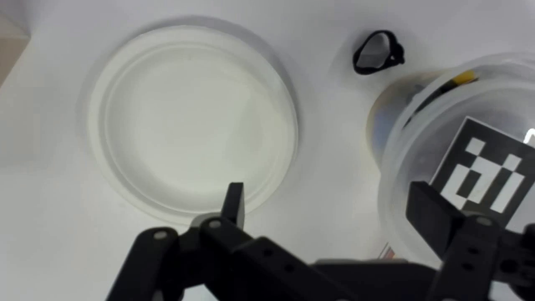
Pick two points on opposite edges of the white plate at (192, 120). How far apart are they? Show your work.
True span ≈ 14.6 cm
Edges: (90, 142), (292, 103)
Span in the image = √((292 − 90)² + (142 − 103)²) = 206 px
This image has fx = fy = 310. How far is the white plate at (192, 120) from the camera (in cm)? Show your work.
Depth = focal length × true span / span in the image = 310 × 14.6 / 206 = 22.0 cm
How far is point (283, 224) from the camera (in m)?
0.267
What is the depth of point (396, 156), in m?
0.162
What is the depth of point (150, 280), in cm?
8.6
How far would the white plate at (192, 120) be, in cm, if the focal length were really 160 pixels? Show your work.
Depth = focal length × true span / span in the image = 160 × 14.6 / 206 = 11.3 cm
